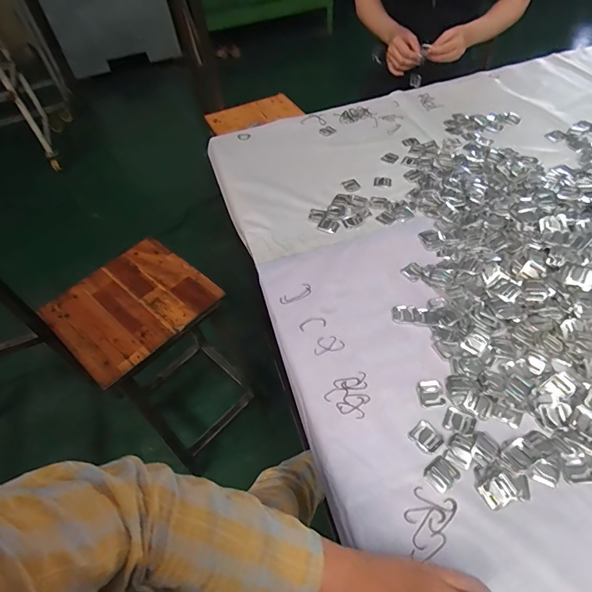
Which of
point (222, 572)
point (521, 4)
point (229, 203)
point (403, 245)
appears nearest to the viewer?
point (222, 572)

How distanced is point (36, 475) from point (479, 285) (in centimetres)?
57.6

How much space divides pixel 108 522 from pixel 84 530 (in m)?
0.024

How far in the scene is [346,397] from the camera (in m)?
0.516

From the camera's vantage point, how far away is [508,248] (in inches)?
24.11

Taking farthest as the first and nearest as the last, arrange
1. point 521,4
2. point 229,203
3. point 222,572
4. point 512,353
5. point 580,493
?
point 521,4 → point 229,203 → point 512,353 → point 580,493 → point 222,572

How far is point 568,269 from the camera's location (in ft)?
1.797

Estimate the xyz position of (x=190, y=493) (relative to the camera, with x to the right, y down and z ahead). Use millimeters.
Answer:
(-93, 176, 351)

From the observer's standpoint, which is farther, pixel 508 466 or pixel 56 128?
pixel 56 128

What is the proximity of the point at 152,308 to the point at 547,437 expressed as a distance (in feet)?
2.356

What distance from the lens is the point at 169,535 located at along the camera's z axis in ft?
1.074

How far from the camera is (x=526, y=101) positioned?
36.88 inches

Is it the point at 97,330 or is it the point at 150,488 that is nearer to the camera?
the point at 150,488

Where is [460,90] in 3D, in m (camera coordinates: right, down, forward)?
(0.408, -0.508, 0.978)

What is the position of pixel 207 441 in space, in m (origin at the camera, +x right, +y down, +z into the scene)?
(-0.262, 0.428, 1.165)

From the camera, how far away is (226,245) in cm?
209.7

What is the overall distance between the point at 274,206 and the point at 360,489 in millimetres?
512

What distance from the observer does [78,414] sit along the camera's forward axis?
1396mm

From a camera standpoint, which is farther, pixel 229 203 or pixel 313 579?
pixel 229 203

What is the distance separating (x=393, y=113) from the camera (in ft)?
3.084

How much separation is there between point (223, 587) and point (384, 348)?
0.337 meters

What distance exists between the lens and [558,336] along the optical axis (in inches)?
20.72
